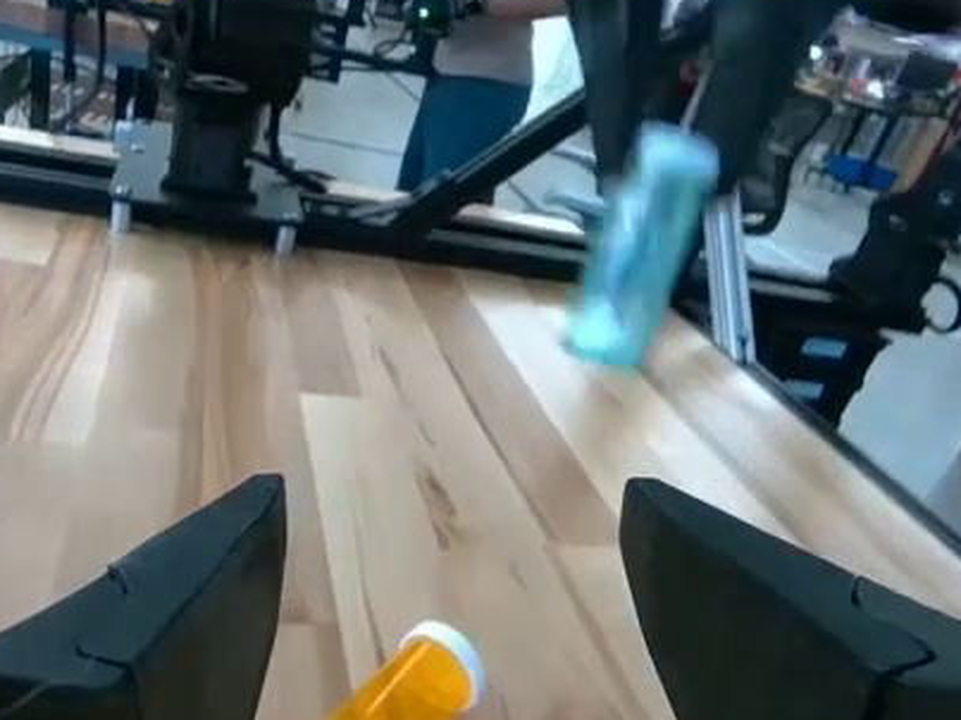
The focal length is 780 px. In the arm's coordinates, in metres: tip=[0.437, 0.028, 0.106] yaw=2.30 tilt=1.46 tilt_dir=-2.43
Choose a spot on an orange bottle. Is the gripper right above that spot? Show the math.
Orange bottle: at (389, 714)
Where the gripper would land: below the image
Offset right in the image ≈ 0.010 m
Offset up in the image ≈ 0.057 m
Image right, in the arm's axes = (cos(yaw), sin(yaw)) = (cos(2.30), sin(2.30)) = (-0.666, 0.746)
Image up, in the arm's axes = (-sin(yaw), cos(yaw)) = (-0.746, -0.666)
Move = offset right * image right + offset up * image up = 0.010 * (-0.666, 0.746) + 0.057 * (-0.746, -0.666) = (-0.049, -0.031) m
Target = tip + move = (0.437, 0.028) + (-0.049, -0.031) = (0.388, -0.003) m
Distance to move = sqrt((-0.049)^2 + (-0.031)^2) = 0.058 m
Lined up (within 0.02 m)? 0.058 >= 0.02, so no
